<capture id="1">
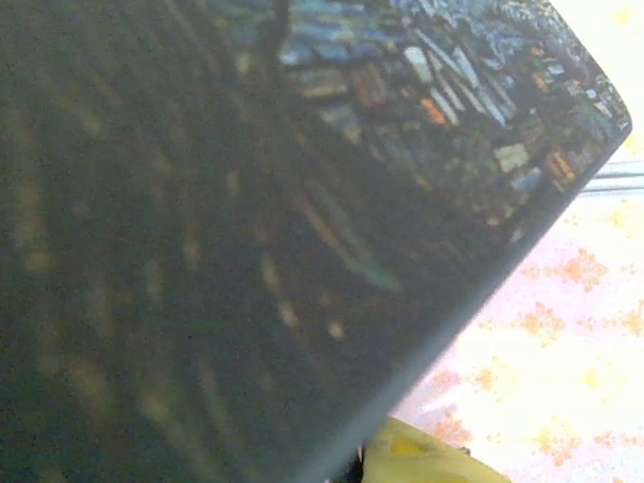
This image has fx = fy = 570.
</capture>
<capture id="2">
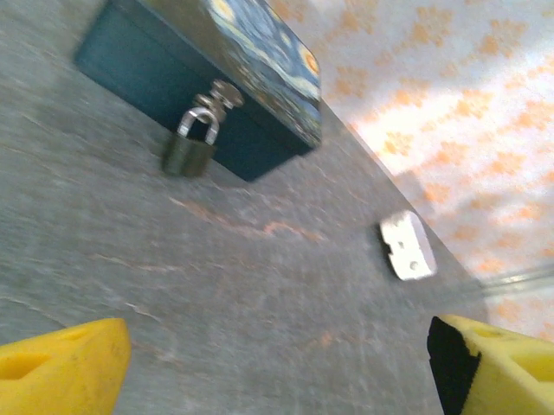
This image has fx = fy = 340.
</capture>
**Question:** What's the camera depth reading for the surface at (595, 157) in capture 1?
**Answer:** 9.7 centimeters

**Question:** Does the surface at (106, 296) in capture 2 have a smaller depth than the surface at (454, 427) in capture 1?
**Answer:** Yes

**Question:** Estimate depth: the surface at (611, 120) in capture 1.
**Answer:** 10.4 centimeters

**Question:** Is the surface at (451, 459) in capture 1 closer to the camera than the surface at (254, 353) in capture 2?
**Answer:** Yes

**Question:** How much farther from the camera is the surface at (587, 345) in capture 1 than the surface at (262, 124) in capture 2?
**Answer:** 46.3 centimeters

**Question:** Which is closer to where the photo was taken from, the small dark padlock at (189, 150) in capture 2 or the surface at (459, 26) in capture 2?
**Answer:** The small dark padlock at (189, 150) in capture 2

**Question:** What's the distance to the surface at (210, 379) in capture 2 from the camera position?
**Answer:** 21.3 centimeters

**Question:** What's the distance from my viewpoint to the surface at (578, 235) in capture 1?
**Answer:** 76.8 centimeters

